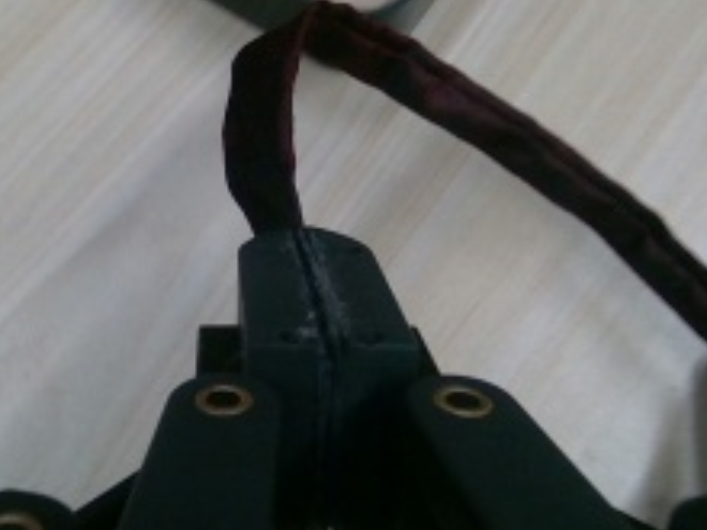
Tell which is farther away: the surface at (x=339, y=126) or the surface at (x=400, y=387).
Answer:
The surface at (x=339, y=126)
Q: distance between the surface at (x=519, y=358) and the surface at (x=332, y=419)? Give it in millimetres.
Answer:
About 119 mm
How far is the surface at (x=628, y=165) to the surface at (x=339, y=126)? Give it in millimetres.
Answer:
About 83 mm
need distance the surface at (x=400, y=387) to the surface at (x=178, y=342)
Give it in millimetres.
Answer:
About 112 mm
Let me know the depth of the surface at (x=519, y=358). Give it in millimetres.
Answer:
About 194 mm
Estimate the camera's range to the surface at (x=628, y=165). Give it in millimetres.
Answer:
About 213 mm
